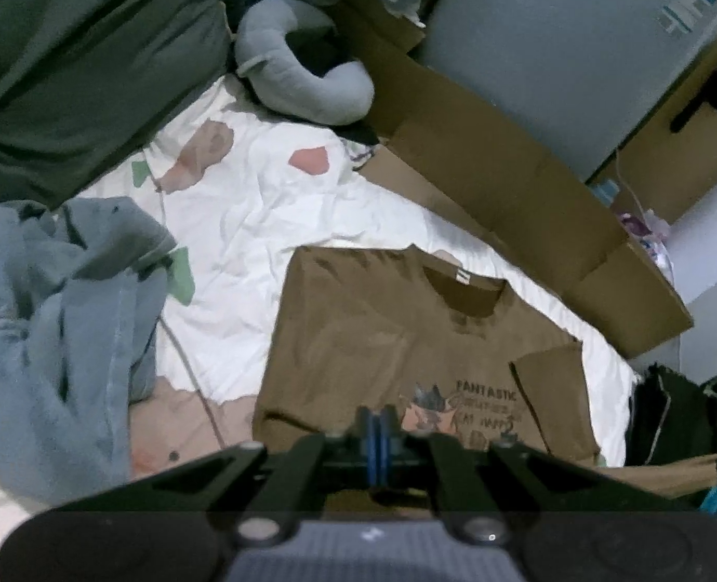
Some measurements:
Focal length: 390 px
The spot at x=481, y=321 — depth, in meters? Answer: About 0.554 m from the camera.
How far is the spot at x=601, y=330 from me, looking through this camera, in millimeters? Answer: 675 mm or so.
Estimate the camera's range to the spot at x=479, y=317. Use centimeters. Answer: Roughly 56.3 cm from the viewpoint.
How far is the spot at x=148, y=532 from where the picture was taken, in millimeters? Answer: It's about 50 mm away.
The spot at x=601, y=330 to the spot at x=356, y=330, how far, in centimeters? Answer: My estimate is 54.3 cm.
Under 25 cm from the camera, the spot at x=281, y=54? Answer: No.
